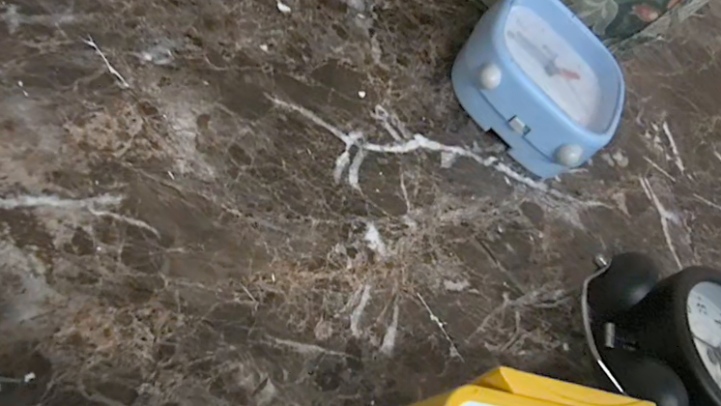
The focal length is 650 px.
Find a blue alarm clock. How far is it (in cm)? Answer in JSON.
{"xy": [537, 77], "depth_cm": 34.2}
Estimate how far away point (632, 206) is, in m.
0.404
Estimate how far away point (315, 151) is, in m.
0.296
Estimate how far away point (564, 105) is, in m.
0.345
